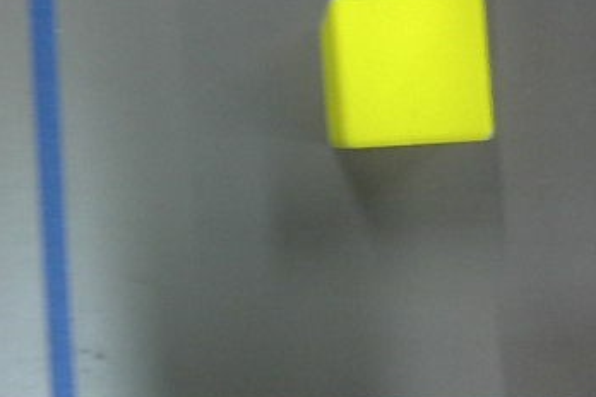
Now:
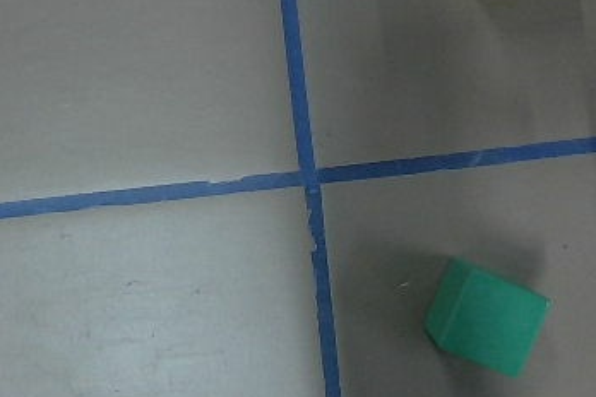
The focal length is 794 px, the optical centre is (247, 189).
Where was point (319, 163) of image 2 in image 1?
out of view
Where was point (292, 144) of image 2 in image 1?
[42, 366]
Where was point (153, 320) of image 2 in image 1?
out of view
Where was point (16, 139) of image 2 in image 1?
out of view
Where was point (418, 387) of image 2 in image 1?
out of view
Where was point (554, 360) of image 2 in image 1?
out of view
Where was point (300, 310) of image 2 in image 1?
out of view
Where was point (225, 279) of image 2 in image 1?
out of view
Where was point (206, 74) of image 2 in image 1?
out of view
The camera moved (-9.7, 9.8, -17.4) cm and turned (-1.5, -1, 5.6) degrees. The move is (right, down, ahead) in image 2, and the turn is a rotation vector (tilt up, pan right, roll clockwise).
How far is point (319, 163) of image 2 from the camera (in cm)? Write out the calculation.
Same point in image 1: out of view, so can't triangulate
Depth by eye ≈ 49.6 cm
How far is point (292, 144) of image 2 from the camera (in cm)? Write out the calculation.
Same point in image 1: (42, 366)
Lens distortion: small
Corrected for the turn = (42, 366) rotated by (1.5, 1, -5.6) degrees = (75, 362)
Parallax in y = 362 − 144 = 218 px
Pixels from centre = 362 − 189 = 173 px
Depth = (focal length × move down − pixels from centre × move ahead) ÷ parallax = (794 × 9.8 − 173 × (-17.4)) ÷ 218 = (7781.2 − (-3010.2)) ÷ 218 = 10791.4 ÷ 218 = 49.5 cm
